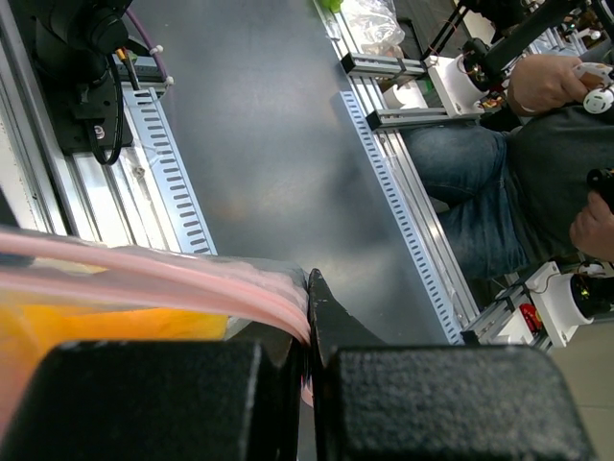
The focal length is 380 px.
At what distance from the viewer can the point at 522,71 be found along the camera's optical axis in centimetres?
80.9

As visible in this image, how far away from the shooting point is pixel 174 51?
497 mm

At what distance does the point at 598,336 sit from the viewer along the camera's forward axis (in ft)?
4.028

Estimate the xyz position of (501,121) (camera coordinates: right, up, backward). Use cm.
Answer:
(50.5, 28.0, -95.9)

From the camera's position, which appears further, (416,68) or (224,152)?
(416,68)

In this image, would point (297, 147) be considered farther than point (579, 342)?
No

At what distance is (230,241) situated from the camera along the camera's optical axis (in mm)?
455

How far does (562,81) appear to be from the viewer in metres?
0.763

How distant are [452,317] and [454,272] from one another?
0.093m

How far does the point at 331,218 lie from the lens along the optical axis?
1.875 ft

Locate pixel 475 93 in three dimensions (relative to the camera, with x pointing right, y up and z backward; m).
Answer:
(0.392, 0.314, -0.858)

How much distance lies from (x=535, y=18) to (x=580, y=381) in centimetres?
108.8

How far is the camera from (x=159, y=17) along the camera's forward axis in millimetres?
501

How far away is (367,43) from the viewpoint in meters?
0.934

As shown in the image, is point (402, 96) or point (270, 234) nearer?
point (270, 234)

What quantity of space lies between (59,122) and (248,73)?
0.281 m

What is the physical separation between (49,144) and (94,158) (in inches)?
1.59
